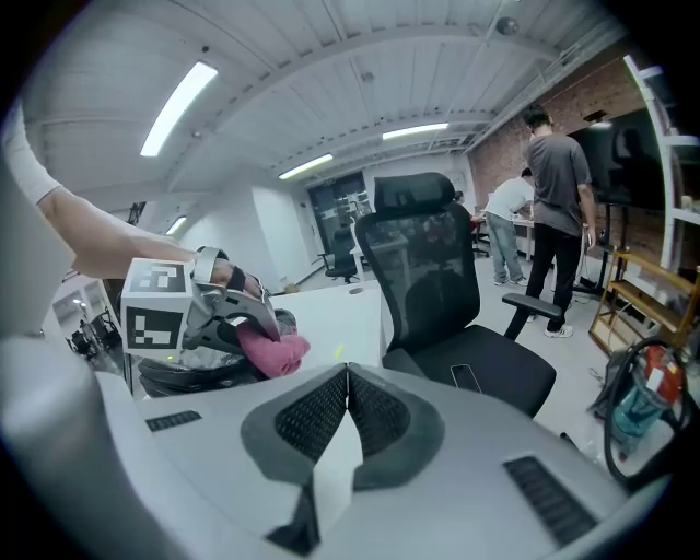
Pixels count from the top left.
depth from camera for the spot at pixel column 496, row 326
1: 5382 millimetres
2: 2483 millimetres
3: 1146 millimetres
3
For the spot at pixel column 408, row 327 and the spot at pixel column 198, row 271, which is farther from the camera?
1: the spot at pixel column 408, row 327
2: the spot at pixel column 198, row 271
1
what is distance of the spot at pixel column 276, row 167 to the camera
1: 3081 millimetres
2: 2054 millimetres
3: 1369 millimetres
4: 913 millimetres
1
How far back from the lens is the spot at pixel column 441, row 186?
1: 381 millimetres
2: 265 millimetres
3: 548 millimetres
3
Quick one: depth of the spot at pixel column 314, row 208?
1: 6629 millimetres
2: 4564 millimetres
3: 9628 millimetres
2
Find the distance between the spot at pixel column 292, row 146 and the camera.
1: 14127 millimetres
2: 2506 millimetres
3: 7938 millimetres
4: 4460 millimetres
2
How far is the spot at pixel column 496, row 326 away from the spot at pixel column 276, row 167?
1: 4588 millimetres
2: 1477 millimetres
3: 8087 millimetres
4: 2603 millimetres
1
